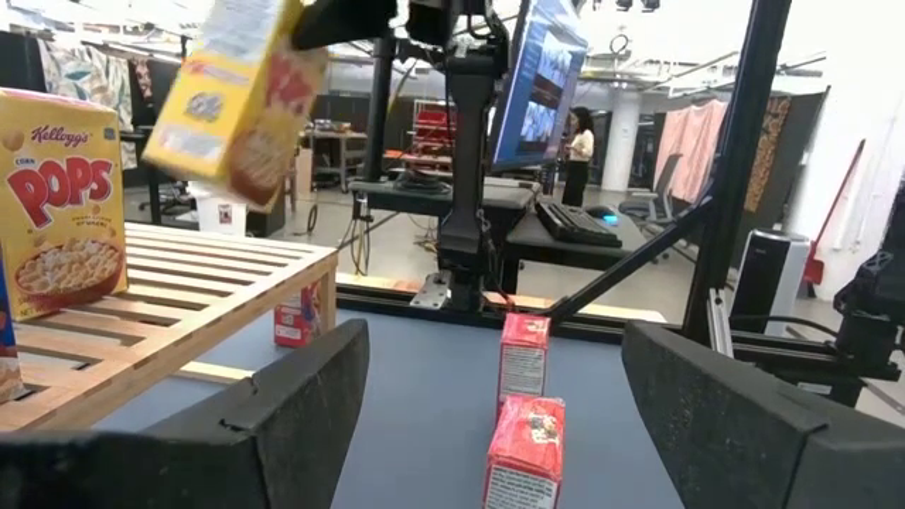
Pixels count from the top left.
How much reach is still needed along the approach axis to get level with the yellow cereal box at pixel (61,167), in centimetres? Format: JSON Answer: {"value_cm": 17.0}
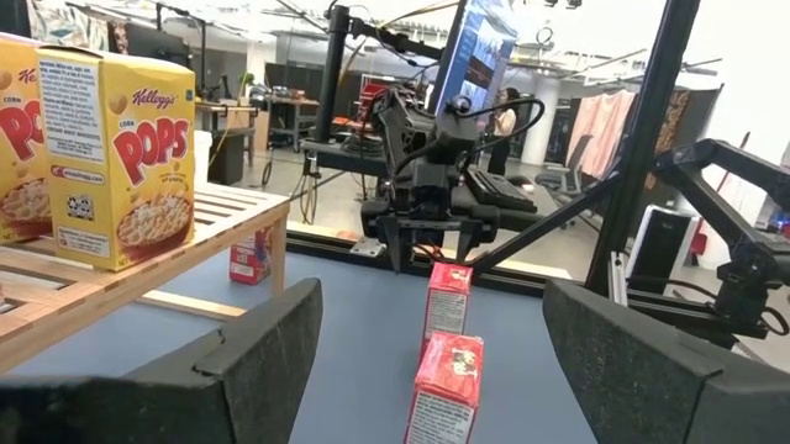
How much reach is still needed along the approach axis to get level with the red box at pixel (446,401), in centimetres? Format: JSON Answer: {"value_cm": 10.3}
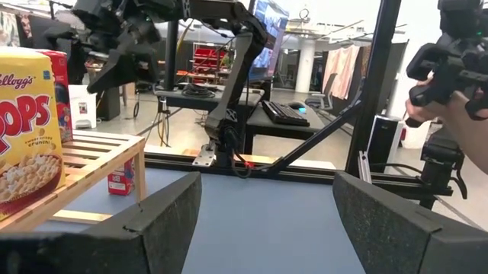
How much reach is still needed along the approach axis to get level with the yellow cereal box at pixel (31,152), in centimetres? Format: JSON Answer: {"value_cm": 8.8}
